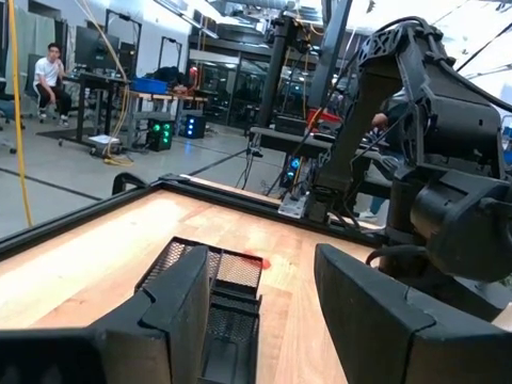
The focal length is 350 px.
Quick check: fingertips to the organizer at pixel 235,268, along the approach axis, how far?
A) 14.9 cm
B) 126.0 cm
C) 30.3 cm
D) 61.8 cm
C)
